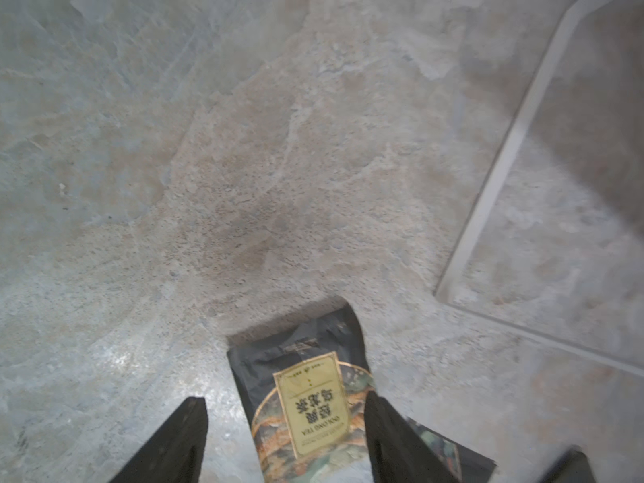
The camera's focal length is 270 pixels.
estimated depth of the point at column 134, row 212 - 119 mm
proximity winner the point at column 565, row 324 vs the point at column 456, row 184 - the point at column 456, row 184
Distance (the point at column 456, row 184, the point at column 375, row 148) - 60 mm
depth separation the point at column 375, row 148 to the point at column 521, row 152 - 37 mm
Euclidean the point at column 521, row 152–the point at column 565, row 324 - 125 mm
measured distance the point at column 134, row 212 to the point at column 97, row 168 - 24 mm
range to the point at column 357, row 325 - 161 mm
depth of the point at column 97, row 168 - 114 mm
